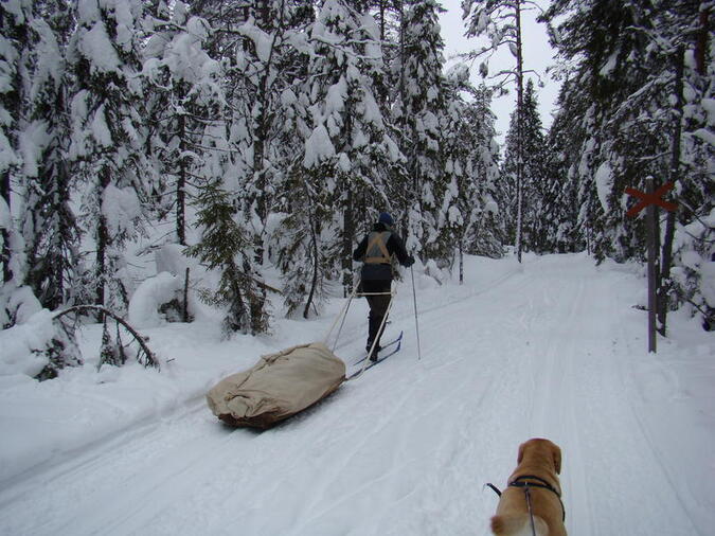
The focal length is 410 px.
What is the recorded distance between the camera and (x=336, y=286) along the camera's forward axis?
16.0m

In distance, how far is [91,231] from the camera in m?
9.80

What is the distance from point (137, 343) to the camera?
750 cm

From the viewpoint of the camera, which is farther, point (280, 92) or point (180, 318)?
point (280, 92)

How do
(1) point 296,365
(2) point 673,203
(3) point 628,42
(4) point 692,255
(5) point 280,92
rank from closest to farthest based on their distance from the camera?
(1) point 296,365 < (2) point 673,203 < (4) point 692,255 < (3) point 628,42 < (5) point 280,92

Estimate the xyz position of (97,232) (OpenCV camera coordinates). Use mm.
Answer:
(-6116, -836, 9695)

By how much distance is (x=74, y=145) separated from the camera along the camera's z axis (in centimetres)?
934

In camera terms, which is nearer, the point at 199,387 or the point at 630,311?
the point at 199,387

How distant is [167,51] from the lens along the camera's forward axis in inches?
427

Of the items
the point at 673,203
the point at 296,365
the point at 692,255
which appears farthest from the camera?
the point at 692,255

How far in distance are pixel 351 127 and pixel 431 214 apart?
7407 millimetres

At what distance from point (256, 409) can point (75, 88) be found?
922 centimetres

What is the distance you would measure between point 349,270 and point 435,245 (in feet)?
23.5

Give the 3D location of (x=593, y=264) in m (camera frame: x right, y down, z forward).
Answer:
(13.95, -0.22, 24.30)

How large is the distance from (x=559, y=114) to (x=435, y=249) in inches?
582

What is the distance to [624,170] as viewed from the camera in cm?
873

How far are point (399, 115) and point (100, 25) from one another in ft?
35.0

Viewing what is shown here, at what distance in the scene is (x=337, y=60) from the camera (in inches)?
456

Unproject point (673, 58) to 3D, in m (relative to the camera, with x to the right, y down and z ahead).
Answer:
(5.63, -3.73, 7.34)

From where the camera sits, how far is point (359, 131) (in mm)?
12078

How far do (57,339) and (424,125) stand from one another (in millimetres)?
14339

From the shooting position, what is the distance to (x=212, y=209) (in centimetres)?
743
